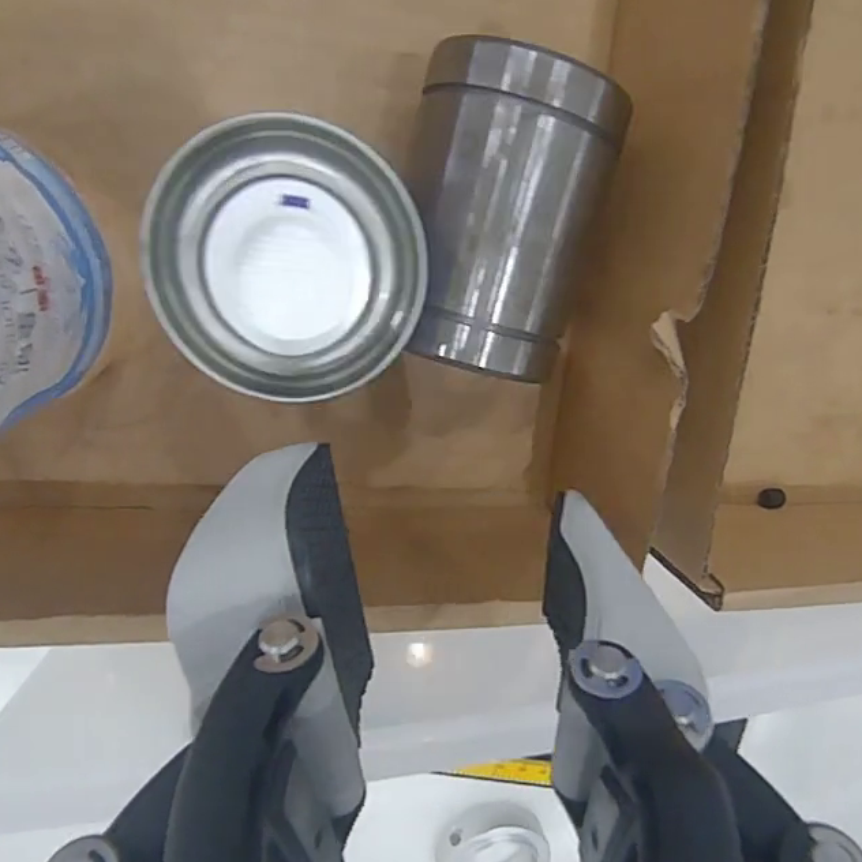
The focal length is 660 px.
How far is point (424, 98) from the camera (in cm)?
15.3
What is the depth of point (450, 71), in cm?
14.4
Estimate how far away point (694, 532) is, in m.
0.18
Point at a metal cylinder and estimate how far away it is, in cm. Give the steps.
Location: (517, 142)
Endpoints: (459, 364), (540, 48)
Apparent size = sqrt((540 - 459)^2 + (364 - 48)^2) = 326 px
Physical size: about 7.0 cm
Depth = focal length * physical size / apparent size = 660 * 7.0 / 326 = 14.2 cm
